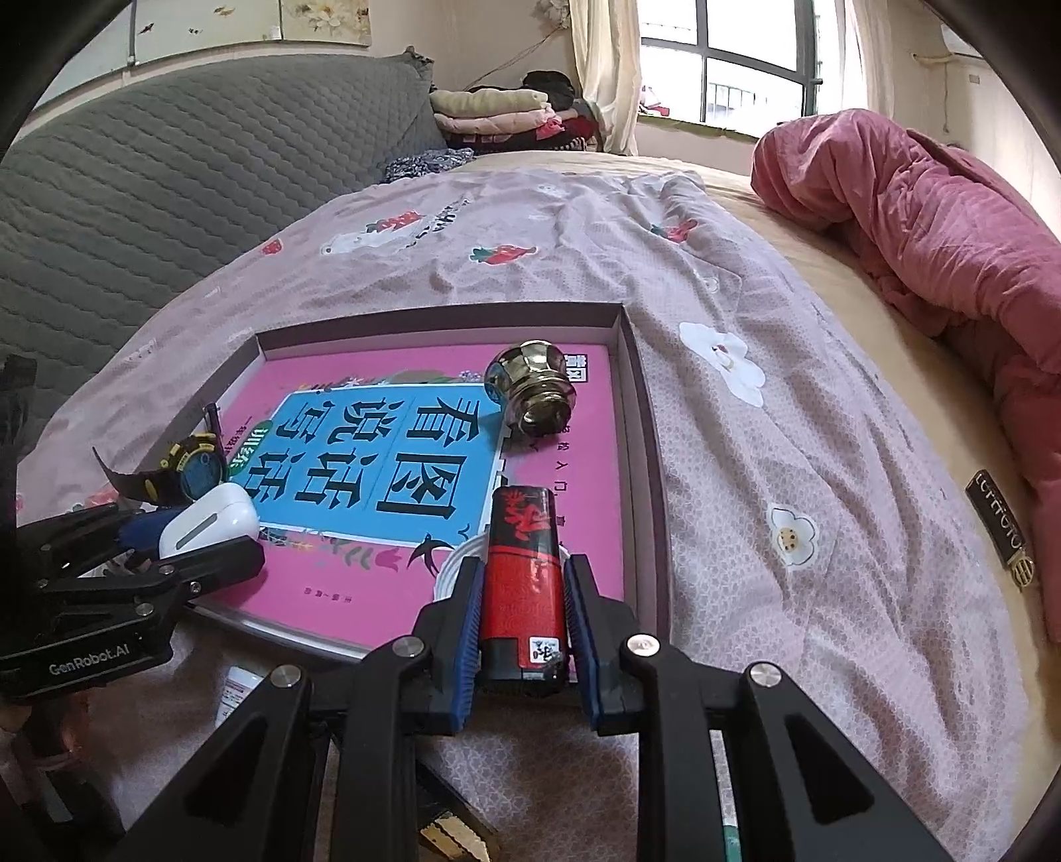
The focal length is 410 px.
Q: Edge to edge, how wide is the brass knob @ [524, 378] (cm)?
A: approx. 3.7 cm
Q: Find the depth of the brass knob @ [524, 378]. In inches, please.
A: approx. 7.4 in
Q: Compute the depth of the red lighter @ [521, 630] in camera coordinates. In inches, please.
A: approx. 3.9 in
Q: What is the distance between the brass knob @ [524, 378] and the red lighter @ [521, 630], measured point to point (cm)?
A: approx. 12.0 cm
